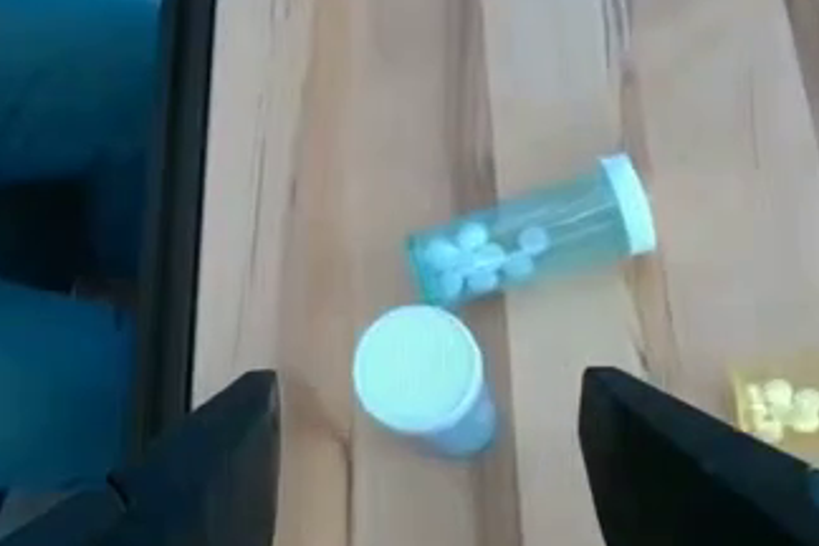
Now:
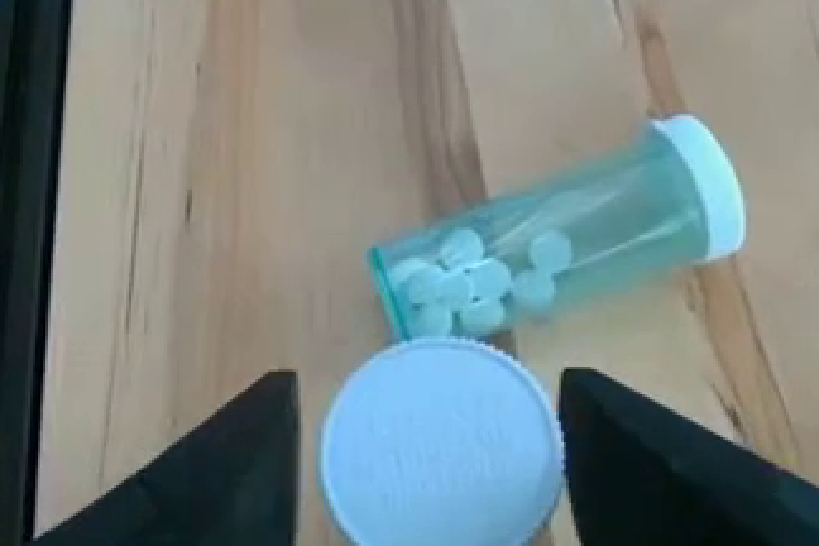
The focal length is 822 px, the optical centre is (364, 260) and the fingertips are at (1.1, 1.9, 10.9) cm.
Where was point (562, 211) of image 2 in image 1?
[540, 213]
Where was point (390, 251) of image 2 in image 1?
[421, 235]
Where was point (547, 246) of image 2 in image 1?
[530, 237]
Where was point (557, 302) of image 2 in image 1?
[534, 274]
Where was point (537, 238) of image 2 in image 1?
[524, 231]
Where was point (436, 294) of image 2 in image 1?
[451, 264]
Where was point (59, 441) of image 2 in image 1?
[206, 342]
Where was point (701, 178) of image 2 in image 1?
[624, 202]
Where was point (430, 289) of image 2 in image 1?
[448, 261]
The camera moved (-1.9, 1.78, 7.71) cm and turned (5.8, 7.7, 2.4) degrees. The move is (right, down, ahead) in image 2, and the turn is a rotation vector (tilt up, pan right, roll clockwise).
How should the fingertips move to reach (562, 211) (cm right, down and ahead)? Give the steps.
Same point in image 1: (540, 213)
Lens distortion: small
With the camera's turn undone = (540, 213) rotated by (-5.8, -7.7, -2.4) degrees = (427, 292)
Disparity in x = 427 − 562 = -135 px
Pixels from centre = 427 − 364 = 63 px
Depth = (focal length × move right − pixels from centre × move ahead) ÷ disparity = (822 × (-1.9) − 63 × 7.71) ÷ (-135) = (-1561.8 − 485.73) ÷ (-135) = -2047.53 ÷ (-135) = 15.2 cm
Right of the camera = (x − centre x) × depth ÷ focal length = (562 − 364) × 15.2 ÷ 822 = 3.7 cm
Down from the camera = (y − centre y) × depth ÷ focal length = (211 − 260) × 15.2 ÷ 822 = -0.9 cm
From the fingertips = (right, down, depth) − fingertips = (3.7, -0.9, 15.2) − (1.1, 1.9, 10.9) = (2.6, -2.8, 4.3) cm
Between the fingers? no
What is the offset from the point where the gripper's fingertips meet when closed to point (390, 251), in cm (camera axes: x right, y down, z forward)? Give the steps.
Same point in image 1: (421, 235)
Lens distortion: small
With the camera's turn undone = (421, 235) rotated by (-5.8, -7.7, -2.4) degrees = (311, 318)
Disparity in x = 311 − 390 = -79 px
Pixels from centre = 311 − 364 = -53 px
Depth = (focal length × move right − pixels from centre × move ahead) ÷ disparity = (822 × (-1.9) − (-53) × 7.71) ÷ (-79) = (-1561.8 − (-408.63)) ÷ (-79) = -1153.17 ÷ (-79) = 14.6 cm
Right of the camera = (x − centre x) × depth ÷ focal length = (390 − 364) × 14.6 ÷ 822 = 0.5 cm
Down from the camera = (y − centre y) × depth ÷ focal length = (251 − 260) × 14.6 ÷ 822 = -0.2 cm
From the fingertips = (right, down, depth) − fingertips = (0.5, -0.2, 14.6) − (1.1, 1.9, 10.9) = (-0.6, -2.1, 3.7) cm
Between the fingers? no
